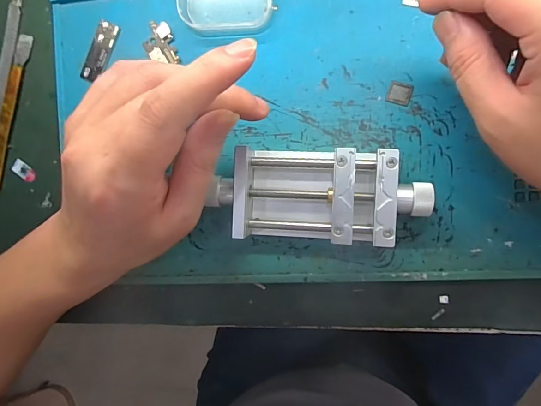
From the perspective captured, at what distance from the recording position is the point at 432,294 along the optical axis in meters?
0.233

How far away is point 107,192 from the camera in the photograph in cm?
14.6

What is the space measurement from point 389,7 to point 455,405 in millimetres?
491

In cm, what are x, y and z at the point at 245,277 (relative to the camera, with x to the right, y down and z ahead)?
(-1.7, 5.2, 24.9)

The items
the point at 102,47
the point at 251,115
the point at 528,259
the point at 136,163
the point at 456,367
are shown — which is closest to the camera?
the point at 136,163

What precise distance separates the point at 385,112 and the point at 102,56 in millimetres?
201

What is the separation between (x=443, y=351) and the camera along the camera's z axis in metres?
0.472

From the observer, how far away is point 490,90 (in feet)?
0.535

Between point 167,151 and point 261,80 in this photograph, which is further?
point 261,80

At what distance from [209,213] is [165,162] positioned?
107mm

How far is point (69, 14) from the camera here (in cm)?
25.7

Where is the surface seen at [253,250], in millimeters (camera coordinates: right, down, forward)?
(-12, 33, 248)

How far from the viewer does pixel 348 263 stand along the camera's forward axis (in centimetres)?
23.9

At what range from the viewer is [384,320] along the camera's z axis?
0.239 meters

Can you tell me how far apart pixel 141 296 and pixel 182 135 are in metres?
0.163

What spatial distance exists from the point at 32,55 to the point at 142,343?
97.7cm

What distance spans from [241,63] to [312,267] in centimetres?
14.6

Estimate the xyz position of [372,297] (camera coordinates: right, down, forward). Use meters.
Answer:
(0.068, 0.063, 0.238)

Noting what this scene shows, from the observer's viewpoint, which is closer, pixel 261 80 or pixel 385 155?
pixel 385 155

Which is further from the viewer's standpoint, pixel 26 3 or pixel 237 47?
pixel 26 3

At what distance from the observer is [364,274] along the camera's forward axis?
0.237m

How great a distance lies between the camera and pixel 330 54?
9.29 inches

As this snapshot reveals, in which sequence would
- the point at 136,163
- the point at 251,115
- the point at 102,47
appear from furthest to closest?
1. the point at 102,47
2. the point at 251,115
3. the point at 136,163
